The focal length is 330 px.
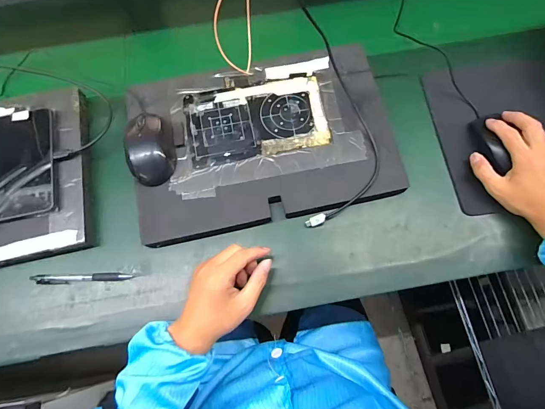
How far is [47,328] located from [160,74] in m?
0.434

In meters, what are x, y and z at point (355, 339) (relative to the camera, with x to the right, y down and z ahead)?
(0.157, 0.253, 0.604)

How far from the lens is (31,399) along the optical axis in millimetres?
517

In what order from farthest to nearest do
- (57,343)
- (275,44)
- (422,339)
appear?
(422,339), (275,44), (57,343)

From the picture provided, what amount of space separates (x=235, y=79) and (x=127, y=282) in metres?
0.347

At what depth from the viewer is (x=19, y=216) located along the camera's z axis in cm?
46.6

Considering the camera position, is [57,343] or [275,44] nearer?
[57,343]

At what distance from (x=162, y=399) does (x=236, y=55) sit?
535 mm

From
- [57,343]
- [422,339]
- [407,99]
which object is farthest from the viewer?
[422,339]

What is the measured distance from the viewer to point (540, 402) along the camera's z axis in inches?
17.65

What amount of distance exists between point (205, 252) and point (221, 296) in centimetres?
10.7

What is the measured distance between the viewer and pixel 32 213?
1.532 ft

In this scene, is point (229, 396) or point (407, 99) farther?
point (407, 99)

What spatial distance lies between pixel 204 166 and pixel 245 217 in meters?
0.098

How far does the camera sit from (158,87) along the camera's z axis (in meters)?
0.524

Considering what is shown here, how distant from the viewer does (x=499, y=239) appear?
0.460 m

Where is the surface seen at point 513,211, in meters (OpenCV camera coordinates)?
(0.344, 0.010, 0.455)

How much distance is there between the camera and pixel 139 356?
41.3 cm

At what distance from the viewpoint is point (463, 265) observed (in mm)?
444

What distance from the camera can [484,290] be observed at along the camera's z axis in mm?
585

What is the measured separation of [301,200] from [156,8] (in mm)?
603

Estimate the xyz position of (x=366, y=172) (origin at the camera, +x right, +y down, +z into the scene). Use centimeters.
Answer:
(13.6, -4.7, 46.8)

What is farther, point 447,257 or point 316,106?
point 316,106
